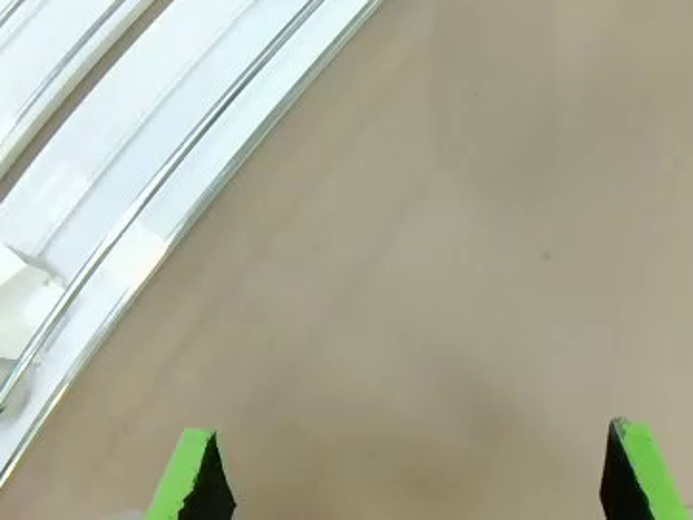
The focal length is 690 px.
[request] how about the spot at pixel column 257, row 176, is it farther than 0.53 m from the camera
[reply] No
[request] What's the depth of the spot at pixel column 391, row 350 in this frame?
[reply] About 0.253 m
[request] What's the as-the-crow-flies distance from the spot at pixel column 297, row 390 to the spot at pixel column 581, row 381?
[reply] About 0.107 m
